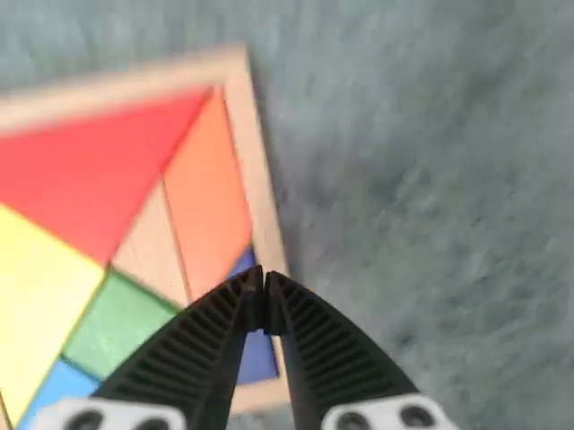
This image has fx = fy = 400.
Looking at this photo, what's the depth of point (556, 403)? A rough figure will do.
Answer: Roughly 6 inches.
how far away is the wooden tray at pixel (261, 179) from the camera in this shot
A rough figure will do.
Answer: Roughly 5 inches.
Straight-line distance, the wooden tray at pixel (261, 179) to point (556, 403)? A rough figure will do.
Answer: Roughly 6 inches.
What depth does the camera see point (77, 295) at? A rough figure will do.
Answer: Roughly 6 inches.
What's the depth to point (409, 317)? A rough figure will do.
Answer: Roughly 6 inches.
